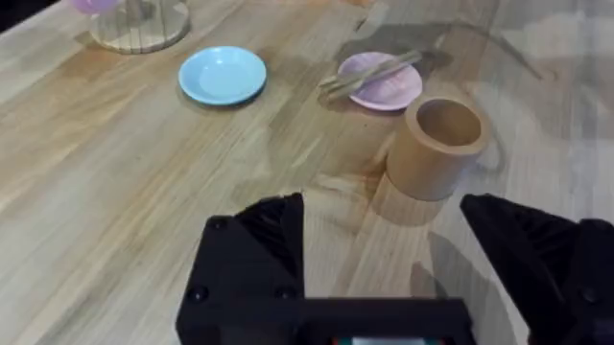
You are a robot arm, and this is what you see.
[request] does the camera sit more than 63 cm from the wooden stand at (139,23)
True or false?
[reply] false
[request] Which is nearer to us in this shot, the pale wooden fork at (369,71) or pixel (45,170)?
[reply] pixel (45,170)
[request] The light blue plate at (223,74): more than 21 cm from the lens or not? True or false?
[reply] true
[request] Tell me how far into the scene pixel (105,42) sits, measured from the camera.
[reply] 34.5 cm
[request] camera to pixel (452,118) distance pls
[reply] 25.9 cm
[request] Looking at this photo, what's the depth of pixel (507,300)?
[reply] 22.7 cm
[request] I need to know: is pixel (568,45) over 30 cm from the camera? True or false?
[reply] true
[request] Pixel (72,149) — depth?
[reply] 27.7 cm
